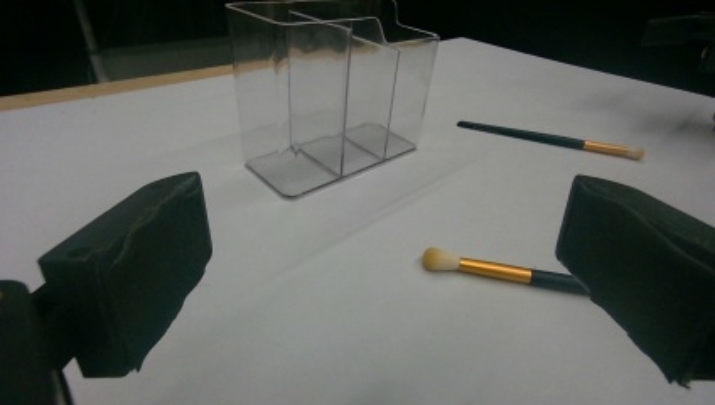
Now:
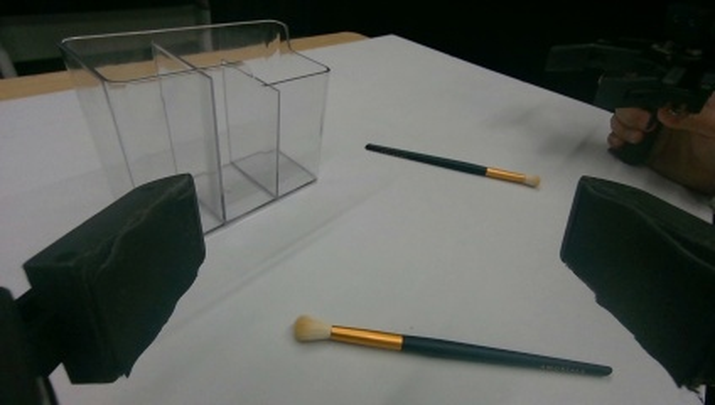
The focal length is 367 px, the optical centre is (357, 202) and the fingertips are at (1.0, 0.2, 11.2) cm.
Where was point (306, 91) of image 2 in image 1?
[419, 55]
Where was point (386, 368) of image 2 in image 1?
[515, 299]
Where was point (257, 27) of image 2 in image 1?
[374, 3]
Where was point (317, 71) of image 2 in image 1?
[428, 39]
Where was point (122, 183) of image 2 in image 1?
[257, 144]
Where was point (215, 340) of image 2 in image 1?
[349, 265]
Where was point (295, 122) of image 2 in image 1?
[407, 86]
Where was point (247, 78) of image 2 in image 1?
[371, 45]
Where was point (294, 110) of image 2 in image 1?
[407, 74]
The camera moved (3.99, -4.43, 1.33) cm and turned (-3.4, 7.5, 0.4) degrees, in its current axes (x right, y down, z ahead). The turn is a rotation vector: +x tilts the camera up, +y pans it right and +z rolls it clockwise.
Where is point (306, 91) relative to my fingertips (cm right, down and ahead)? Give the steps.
Match in image 1: (419, 55)
Lens distortion: small
With the camera's turn undone = (419, 55) rotated by (3.4, -7.5, -0.4) degrees = (370, 31)
Disparity in x = 370 - 306 = 64 px
Pixels from centre = 370 - 357 = 13 px
Depth = (focal length * move right - pixels from centre * move ahead) / disparity = (367 * 3.99 - 13 * 1.33) / 64 = (1464.33 - 17.29) / 64 = 1447.04 / 64 = 22.6 cm
Right of the camera = (x - centre x) * depth / focal length = (306 - 357) * 22.6 / 367 = -3.1 cm
Down from the camera = (y - centre y) * depth / focal length = (91 - 202) * 22.6 / 367 = -6.8 cm
Offset = (right, down, depth) - fingertips = (-3.1, -6.8, 22.6) - (1.0, 0.2, 11.2) = (-4.1, -7.0, 11.4) cm
Between the fingers? no
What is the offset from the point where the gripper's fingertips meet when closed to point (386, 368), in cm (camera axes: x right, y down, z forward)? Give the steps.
Match in image 1: (515, 299)
Lens distortion: small
With the camera's turn undone = (515, 299) rotated by (3.4, -7.5, -0.4) degrees = (460, 271)
Disparity in y = 271 - 368 = -97 px
Pixels from centre = 271 - 202 = 69 px
Depth = (focal length * move down - pixels from centre * move ahead) / disparity = (367 * (-4.43) - 69 * 1.33) / (-97) = (-1625.81 - 91.77) / (-97) = -1717.58 / (-97) = 17.7 cm
Right of the camera = (x - centre x) * depth / focal length = (386 - 357) * 17.7 / 367 = 1.4 cm
Down from the camera = (y - centre y) * depth / focal length = (368 - 202) * 17.7 / 367 = 8.0 cm
Offset = (right, down, depth) - fingertips = (1.4, 8.0, 17.7) - (1.0, 0.2, 11.2) = (0.4, 7.8, 6.5) cm
Between the fingers? no
